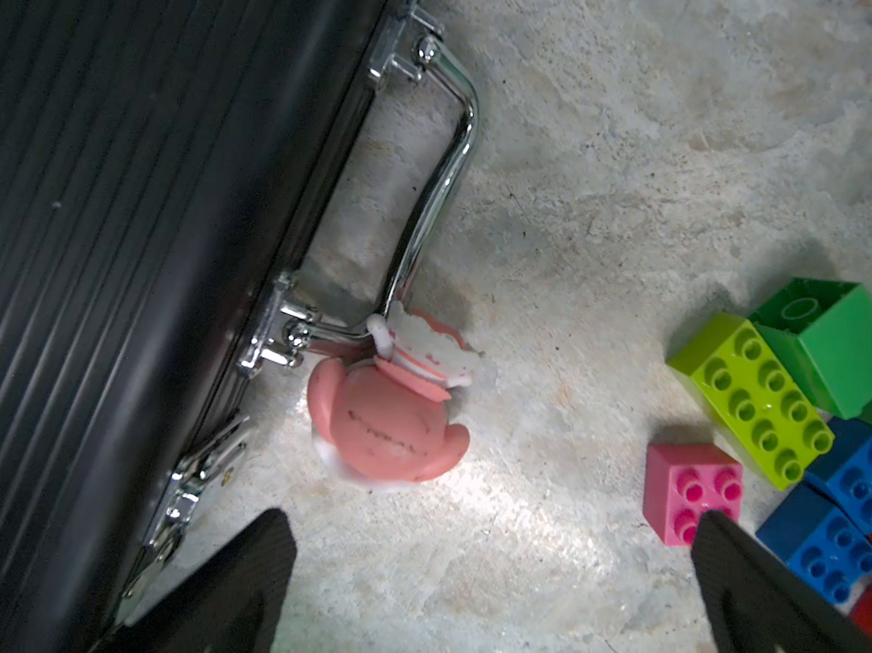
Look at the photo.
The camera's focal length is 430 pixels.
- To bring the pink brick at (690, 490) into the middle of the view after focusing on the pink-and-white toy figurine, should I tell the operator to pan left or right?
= right
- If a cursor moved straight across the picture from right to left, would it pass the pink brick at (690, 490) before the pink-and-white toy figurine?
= yes
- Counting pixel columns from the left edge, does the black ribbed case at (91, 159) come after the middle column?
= no
